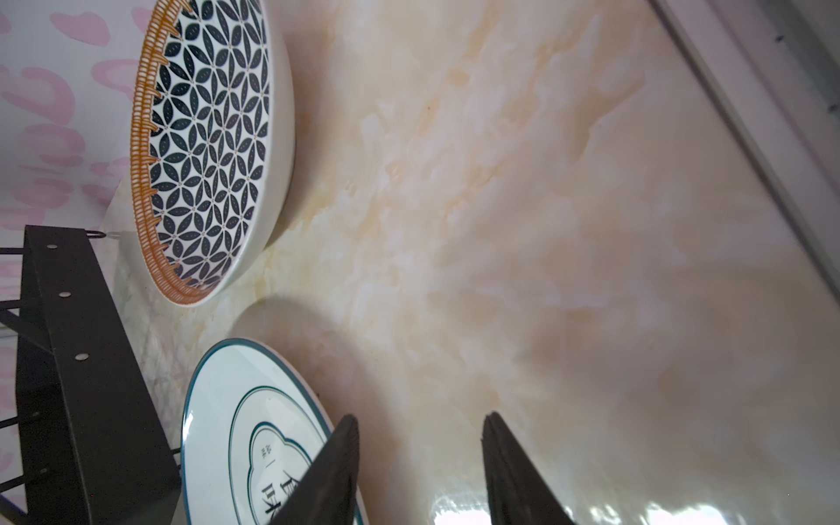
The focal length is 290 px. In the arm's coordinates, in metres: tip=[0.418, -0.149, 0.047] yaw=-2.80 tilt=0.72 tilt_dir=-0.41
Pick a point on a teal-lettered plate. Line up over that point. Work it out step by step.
Teal-lettered plate: pixel (258, 427)
Spot straight below the gripper: (469, 387)
Offset right in the image ≈ -0.160 m
Offset up in the image ≈ -0.059 m
Image right, in the arm's axes = (cos(yaw), sin(yaw)) = (cos(-2.80), sin(-2.80)) = (-0.942, -0.335)
Image up, in the arm's axes = (-sin(yaw), cos(yaw)) = (0.335, -0.942)
Move = offset right × image right + offset up × image up = -0.160 × (-0.942, -0.335) + (-0.059) × (0.335, -0.942) = (0.131, 0.109) m
Goal = tip + move = (0.418, -0.149) + (0.131, 0.109) = (0.549, -0.040) m
Length of the move = √(0.131² + 0.109²) = 0.170 m
Lined up to begin with (within 0.02 m)? 0.170 ≥ 0.02, so no
